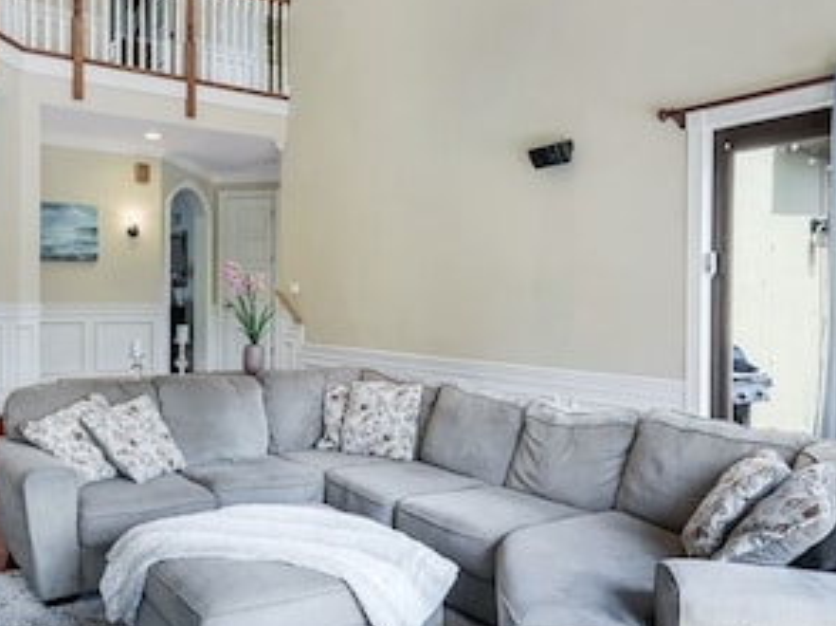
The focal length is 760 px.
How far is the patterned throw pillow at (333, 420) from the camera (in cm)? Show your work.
Endpoints: (338, 382), (327, 449)
Real size ≈ 39.1 cm
Size in the image = √((338 − 327)² + (449 − 382)²) = 68 px
Depth = focal length × real size / size in the image = 760 × 39.1 / 68 = 437.0 cm
